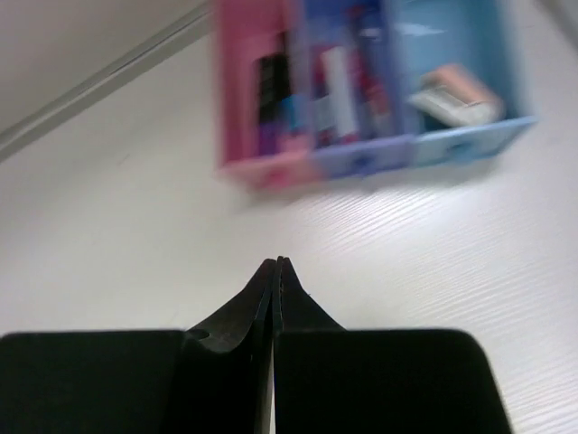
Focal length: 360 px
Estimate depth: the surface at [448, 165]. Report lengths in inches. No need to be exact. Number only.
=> 12
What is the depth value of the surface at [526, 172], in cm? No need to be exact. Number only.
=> 29
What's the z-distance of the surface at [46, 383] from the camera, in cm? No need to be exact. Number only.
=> 3
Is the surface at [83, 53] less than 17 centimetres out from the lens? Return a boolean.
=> False
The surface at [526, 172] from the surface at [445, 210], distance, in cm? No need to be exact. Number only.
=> 7
